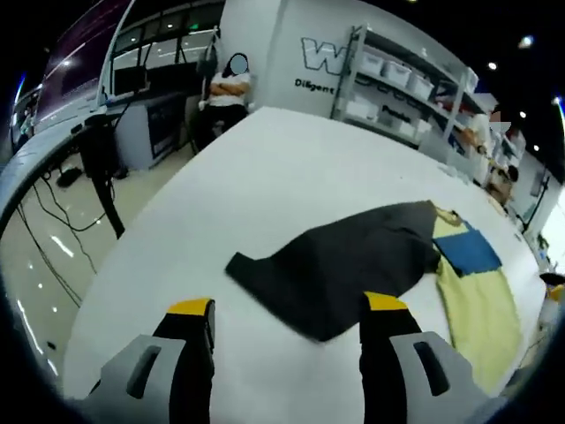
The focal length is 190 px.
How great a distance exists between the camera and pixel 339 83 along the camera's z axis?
80.31 inches

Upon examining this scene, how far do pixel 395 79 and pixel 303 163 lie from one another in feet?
6.880

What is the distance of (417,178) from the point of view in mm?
480

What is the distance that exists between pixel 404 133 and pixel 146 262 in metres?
2.638

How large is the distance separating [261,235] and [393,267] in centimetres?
15.9

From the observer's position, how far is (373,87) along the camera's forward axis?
200.1cm

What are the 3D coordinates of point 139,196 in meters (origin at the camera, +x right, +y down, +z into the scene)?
(-1.265, -0.128, 1.252)

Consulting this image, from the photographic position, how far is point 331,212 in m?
0.259

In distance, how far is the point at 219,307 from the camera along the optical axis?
13.3 cm

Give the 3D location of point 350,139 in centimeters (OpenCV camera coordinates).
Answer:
(23.3, -26.5, 62.6)

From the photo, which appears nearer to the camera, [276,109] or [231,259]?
[231,259]

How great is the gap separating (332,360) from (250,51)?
2502 millimetres

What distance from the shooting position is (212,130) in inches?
65.77

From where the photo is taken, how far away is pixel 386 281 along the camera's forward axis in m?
0.174

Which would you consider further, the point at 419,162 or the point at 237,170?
the point at 419,162

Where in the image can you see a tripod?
(102, 168)

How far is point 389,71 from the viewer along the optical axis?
139.1 centimetres

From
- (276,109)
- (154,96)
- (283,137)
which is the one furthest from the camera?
(154,96)
